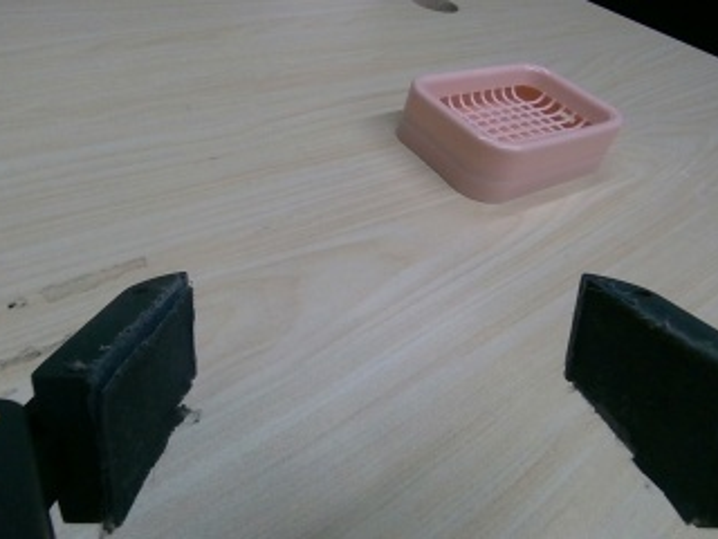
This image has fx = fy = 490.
Which has the larger depth value, the spot at pixel (315, 340) or the spot at pixel (658, 351)?
the spot at pixel (315, 340)
Of the two, the spot at pixel (678, 149) and the spot at pixel (611, 483), which one is farther back?
the spot at pixel (678, 149)
What's the range from the camera to the spot at pixel (306, 436)?
approximately 6.3 in
Roughly how far is the spot at pixel (694, 376) from the spot at pixel (611, 483) in the actual scene?
approximately 4.8 in
Report the depth value at the spot at pixel (694, 376).
approximately 2.8 in
